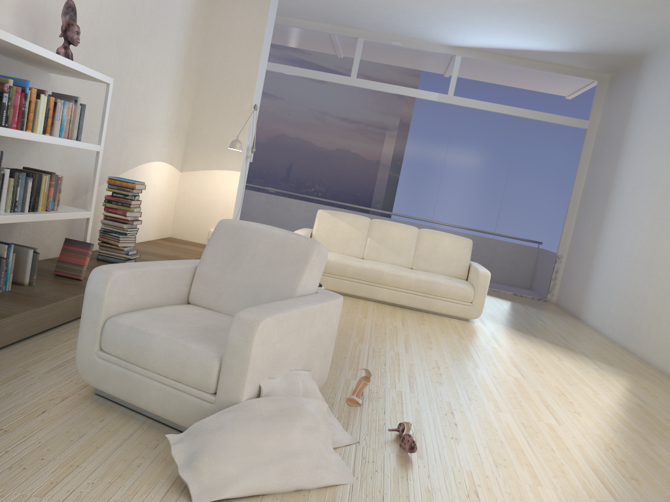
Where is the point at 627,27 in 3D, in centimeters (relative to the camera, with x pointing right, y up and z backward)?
(337, 259, -670)

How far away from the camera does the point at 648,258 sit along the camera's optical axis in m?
6.32

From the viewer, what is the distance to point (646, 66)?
292 inches

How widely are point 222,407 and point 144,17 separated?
13.7 ft

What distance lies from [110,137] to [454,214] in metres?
5.66

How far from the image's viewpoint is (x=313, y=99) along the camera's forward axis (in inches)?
567

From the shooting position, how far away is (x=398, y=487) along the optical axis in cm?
232

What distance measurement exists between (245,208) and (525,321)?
5.62 meters

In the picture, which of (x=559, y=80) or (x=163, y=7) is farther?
(x=559, y=80)

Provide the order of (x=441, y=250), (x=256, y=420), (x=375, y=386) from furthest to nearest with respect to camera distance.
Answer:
(x=441, y=250) > (x=375, y=386) > (x=256, y=420)

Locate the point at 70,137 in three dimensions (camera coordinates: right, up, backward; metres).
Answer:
(-1.71, 0.73, -3.75)

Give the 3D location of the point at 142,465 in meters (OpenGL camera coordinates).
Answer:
(-0.70, -0.78, -2.11)

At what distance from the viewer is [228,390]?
2.28 m

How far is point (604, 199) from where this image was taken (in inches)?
313

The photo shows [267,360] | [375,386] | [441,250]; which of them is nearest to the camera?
[267,360]

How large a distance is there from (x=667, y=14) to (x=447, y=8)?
8.07ft

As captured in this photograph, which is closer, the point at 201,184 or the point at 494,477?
the point at 494,477

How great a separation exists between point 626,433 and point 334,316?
205 cm

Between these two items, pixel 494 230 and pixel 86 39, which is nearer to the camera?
pixel 86 39

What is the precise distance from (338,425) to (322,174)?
12631mm

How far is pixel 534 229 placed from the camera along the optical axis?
9.09 m

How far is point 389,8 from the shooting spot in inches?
302

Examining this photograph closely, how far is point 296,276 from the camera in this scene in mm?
2841
